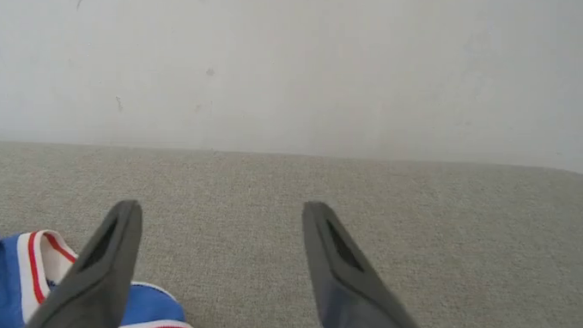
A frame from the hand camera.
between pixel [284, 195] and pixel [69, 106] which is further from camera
pixel [69, 106]
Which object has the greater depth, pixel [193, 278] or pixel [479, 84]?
pixel [479, 84]
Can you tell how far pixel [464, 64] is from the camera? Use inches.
approx. 20.0in
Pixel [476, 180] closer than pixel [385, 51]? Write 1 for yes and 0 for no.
1
